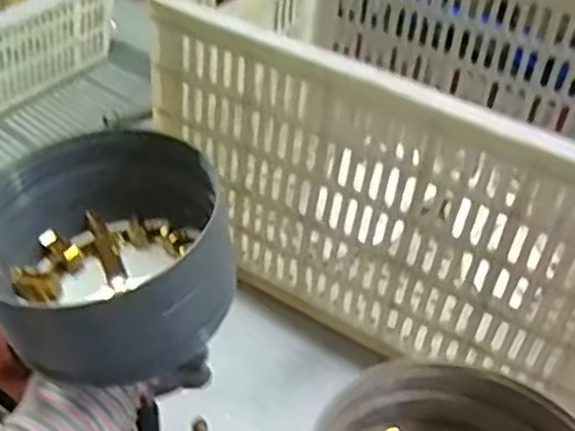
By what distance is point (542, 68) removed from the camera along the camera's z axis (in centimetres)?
78.4

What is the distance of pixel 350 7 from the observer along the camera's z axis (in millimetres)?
884

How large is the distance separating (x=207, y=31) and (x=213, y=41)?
11 millimetres

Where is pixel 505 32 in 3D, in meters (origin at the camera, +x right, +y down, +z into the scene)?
(0.217, -0.180, 0.788)

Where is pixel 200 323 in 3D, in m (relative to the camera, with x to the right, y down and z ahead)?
(-0.046, 0.057, 0.376)

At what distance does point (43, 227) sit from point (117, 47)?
28.32 inches

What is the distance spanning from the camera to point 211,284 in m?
0.367

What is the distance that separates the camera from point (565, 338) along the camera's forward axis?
0.571 m

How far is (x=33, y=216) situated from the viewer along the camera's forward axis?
0.431 m

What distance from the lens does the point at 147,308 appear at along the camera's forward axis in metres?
0.341

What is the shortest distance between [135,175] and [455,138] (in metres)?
0.223

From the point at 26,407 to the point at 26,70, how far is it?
2.207 ft

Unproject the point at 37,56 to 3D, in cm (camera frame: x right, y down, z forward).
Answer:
(-32.6, -20.3, 97.0)

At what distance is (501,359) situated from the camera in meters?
0.623

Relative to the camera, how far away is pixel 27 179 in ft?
1.376

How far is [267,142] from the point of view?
648 millimetres
